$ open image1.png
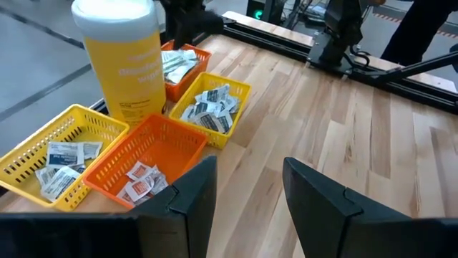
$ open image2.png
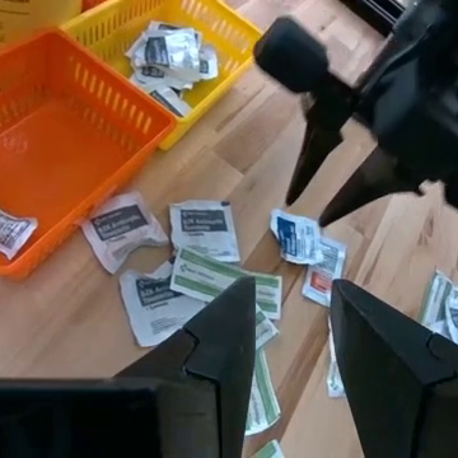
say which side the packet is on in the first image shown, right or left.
left

